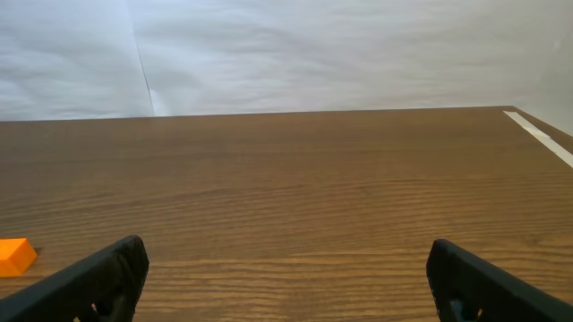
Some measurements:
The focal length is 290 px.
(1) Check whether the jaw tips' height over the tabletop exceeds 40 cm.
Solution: No
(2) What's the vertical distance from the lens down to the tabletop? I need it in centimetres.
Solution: About 25.2 cm
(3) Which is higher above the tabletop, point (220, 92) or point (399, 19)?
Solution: Point (399, 19)
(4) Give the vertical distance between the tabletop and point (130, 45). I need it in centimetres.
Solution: About 14.1 cm
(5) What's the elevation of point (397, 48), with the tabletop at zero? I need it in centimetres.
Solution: About 12.7 cm
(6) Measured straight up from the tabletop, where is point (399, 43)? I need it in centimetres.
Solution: About 13.5 cm
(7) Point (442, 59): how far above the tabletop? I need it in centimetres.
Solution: About 10.4 cm
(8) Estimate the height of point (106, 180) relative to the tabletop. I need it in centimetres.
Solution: About 0.0 cm
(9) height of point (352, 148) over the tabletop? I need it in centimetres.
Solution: About 0.0 cm
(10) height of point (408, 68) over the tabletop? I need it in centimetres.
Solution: About 8.8 cm
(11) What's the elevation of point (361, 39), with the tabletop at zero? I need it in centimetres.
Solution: About 14.4 cm
